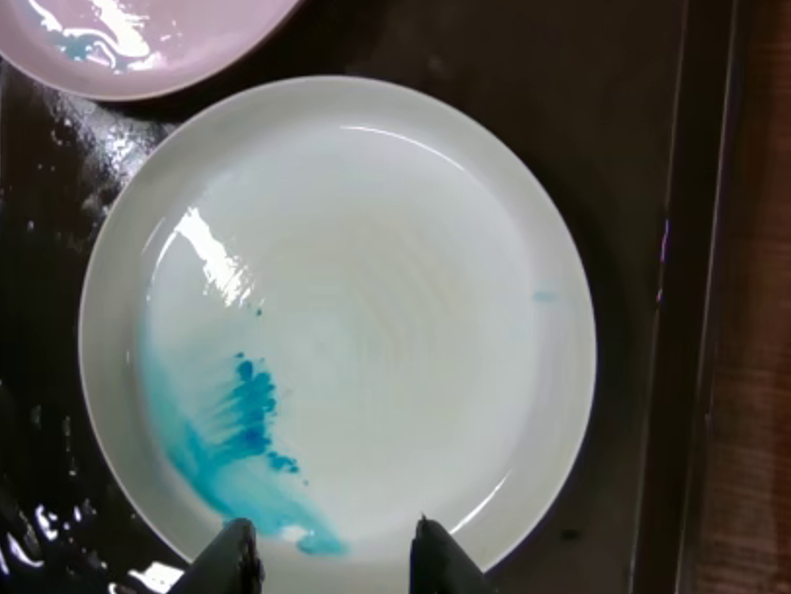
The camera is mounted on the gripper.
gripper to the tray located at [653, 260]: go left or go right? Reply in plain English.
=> With the gripper as reference, the tray located at [653, 260] sits to the right.
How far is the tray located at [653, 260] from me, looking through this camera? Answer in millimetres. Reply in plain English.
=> The camera is separated from the tray located at [653, 260] by 207mm.
